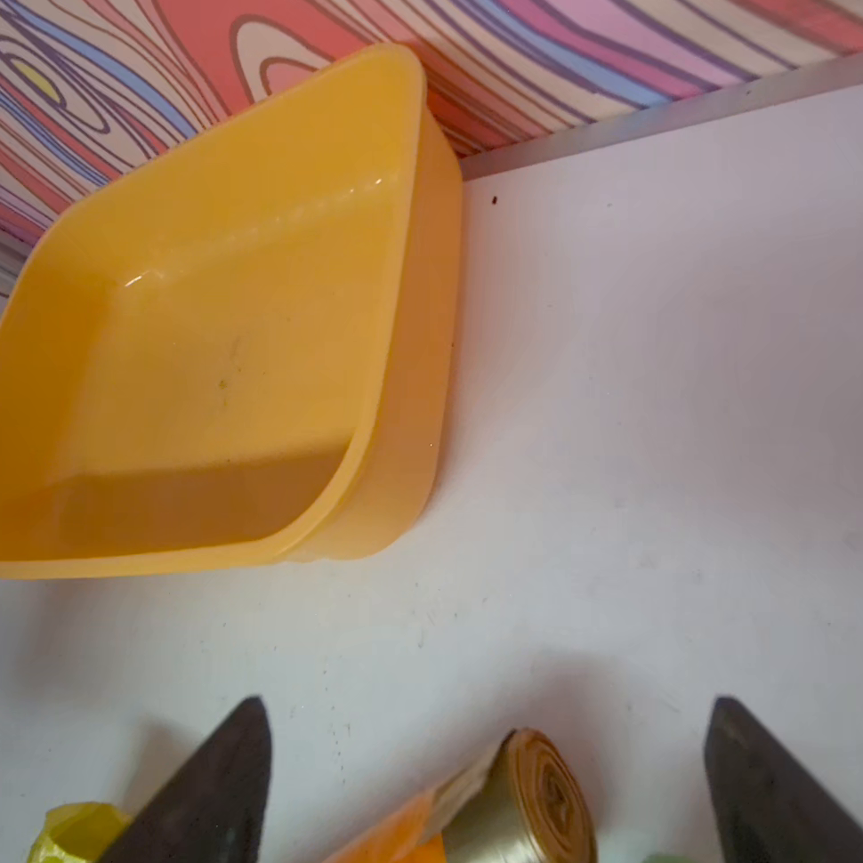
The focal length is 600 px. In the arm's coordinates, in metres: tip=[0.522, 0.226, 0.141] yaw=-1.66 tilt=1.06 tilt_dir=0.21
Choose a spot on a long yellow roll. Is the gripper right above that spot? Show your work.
Long yellow roll: at (487, 849)
Going straight down, the gripper lands at: (668, 749)
Error right in the picture ~ -0.044 m
Error up in the picture ~ -0.024 m
Picture right, in the arm's axes = (cos(yaw), sin(yaw)) = (cos(-1.66), sin(-1.66)) = (-0.089, -0.996)
Picture up, in the arm's axes = (-sin(yaw), cos(yaw)) = (0.996, -0.089)
Move = error right * picture right + error up * picture up = -0.044 * (-0.089, -0.996) + (-0.024) * (0.996, -0.089) = (-0.020, 0.046) m
New position = tip + move = (0.522, 0.226) + (-0.020, 0.046) = (0.502, 0.272) m
Length of the move = sqrt((-0.020)**2 + 0.046**2) = 0.050 m
Lined up (within 0.02 m)? 0.050 >= 0.02, so no
